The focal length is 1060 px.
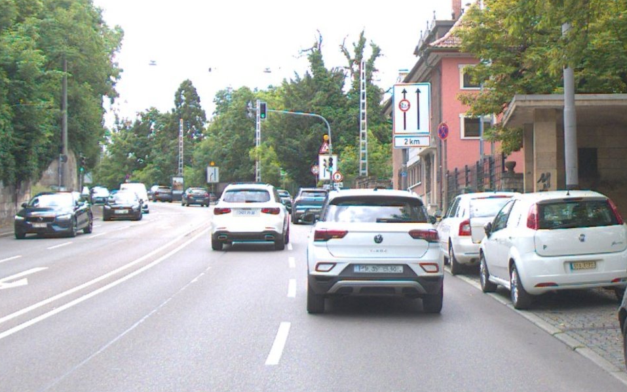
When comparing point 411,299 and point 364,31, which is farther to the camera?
point 364,31

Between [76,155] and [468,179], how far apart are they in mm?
30884

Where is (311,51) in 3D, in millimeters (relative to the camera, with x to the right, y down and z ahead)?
(-83, -9986, 77120)

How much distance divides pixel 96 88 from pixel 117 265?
52.0 m

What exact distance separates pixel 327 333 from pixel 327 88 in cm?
6558

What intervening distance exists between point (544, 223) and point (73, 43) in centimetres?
5351

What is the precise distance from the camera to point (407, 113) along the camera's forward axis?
113 feet

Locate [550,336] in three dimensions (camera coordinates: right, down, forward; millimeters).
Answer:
(2603, 1481, 11479)

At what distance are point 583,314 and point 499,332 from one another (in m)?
1.69

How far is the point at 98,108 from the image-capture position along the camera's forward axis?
6831cm

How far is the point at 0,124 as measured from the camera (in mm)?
38254

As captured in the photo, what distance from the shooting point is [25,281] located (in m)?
19.2

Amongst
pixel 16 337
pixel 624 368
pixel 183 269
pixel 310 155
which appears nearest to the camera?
pixel 624 368

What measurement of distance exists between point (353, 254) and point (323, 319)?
107 centimetres

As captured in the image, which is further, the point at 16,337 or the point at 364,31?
the point at 364,31

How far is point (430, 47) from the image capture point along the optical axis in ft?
167

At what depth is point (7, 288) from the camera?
58.4 ft

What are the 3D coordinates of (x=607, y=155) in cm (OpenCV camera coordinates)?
(784, -104, 2766)

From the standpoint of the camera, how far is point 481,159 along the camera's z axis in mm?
35348

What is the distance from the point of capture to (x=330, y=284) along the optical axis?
12678 mm

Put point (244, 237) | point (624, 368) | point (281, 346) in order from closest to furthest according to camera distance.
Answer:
1. point (624, 368)
2. point (281, 346)
3. point (244, 237)

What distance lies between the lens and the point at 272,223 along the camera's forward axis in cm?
2657

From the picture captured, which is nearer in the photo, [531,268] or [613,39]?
[531,268]
